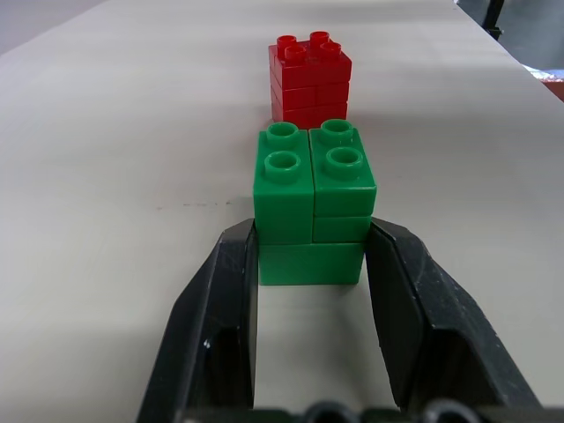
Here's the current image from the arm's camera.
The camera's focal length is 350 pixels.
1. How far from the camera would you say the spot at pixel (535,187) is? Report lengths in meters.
0.136
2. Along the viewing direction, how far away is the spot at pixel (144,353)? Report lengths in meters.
0.089
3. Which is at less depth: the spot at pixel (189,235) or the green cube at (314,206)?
green cube at (314,206)
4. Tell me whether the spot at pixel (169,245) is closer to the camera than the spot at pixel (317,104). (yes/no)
yes
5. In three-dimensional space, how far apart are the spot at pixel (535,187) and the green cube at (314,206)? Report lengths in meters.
0.102
